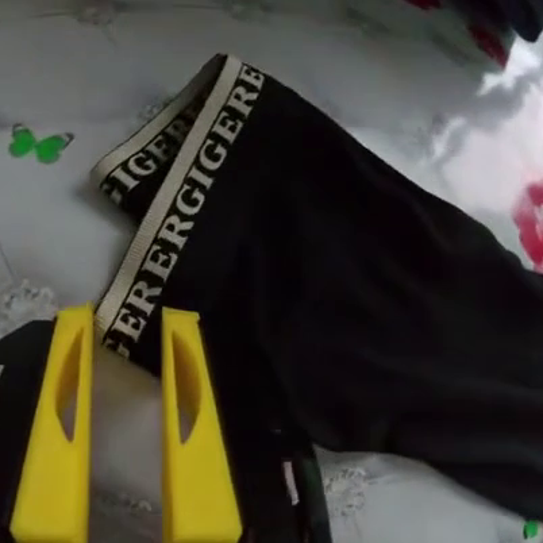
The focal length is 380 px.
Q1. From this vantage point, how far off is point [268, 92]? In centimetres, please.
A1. around 24.0 centimetres

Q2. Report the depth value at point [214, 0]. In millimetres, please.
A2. around 310 millimetres

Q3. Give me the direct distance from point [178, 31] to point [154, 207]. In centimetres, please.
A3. around 18.5 centimetres

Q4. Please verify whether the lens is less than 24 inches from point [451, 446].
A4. yes

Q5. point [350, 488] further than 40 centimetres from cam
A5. no

